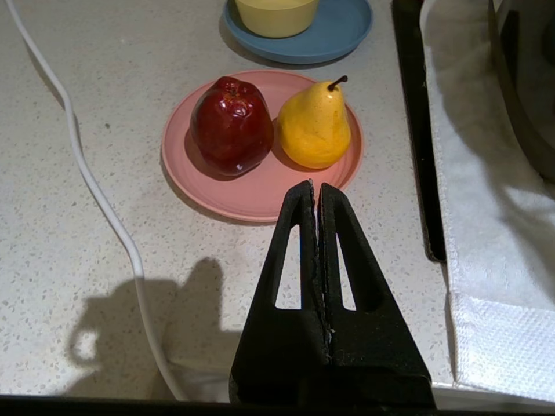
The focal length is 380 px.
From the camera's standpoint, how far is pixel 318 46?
17.92 inches

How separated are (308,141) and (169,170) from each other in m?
0.126

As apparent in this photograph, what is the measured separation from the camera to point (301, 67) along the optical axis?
450 millimetres

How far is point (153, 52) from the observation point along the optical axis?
0.451 m

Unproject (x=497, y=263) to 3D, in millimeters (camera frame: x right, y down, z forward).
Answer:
(184, 46, 314)

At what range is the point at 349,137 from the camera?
1.142 feet

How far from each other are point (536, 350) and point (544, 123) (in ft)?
0.615

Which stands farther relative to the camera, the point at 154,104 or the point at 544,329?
the point at 154,104

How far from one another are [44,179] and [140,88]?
0.143 m

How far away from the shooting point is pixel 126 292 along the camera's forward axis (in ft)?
0.965

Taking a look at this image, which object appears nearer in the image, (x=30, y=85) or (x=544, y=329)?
(x=544, y=329)

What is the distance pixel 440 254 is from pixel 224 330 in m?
0.191

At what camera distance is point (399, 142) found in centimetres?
38.9

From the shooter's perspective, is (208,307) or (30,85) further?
(30,85)

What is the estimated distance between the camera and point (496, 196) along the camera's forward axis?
35.1 cm

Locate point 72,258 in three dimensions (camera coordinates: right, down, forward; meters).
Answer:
(-0.170, 0.042, 0.308)

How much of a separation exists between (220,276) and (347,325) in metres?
0.234

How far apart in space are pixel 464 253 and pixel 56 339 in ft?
1.082

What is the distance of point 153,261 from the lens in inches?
12.16

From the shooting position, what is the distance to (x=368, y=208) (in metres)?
0.344

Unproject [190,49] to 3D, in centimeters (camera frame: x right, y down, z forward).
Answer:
(-10.5, -19.2, 45.6)
